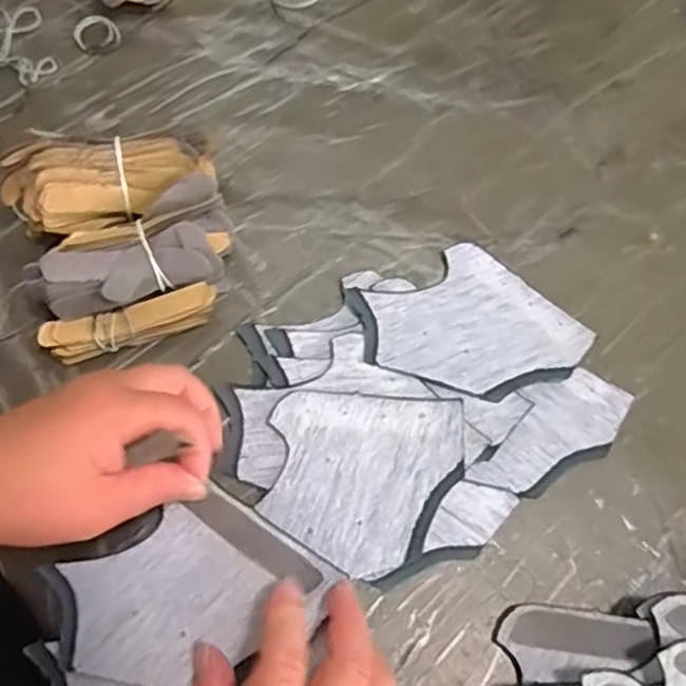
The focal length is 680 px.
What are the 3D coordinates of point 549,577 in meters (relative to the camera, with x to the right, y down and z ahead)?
(0.109, 0.124, 0.362)

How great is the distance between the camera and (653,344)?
1.368 feet

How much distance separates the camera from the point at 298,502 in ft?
1.204

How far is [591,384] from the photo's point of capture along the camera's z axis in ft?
1.316

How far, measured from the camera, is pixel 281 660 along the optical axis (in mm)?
283

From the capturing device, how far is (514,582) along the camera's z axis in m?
0.360

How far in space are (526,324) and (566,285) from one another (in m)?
0.044

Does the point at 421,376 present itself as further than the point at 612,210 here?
No

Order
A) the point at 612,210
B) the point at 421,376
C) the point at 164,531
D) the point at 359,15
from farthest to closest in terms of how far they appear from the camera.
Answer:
the point at 359,15
the point at 612,210
the point at 421,376
the point at 164,531

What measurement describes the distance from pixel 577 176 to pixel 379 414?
0.738ft

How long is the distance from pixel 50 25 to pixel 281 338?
12.08 inches

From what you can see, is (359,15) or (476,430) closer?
(476,430)

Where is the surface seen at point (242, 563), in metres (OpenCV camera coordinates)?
(-0.051, 0.111, 0.345)

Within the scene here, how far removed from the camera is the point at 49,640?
0.334 meters

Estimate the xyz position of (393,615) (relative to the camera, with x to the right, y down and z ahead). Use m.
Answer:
(0.026, 0.141, 0.353)

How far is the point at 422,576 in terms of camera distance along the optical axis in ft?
1.184

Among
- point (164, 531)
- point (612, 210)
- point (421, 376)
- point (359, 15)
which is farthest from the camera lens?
point (359, 15)

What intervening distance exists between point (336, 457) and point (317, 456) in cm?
1.0

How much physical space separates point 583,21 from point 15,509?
1.676ft

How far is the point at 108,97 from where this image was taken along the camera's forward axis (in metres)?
0.478

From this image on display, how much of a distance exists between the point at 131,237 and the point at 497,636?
290 millimetres

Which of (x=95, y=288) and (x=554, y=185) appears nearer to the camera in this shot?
(x=95, y=288)

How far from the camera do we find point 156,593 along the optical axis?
342mm
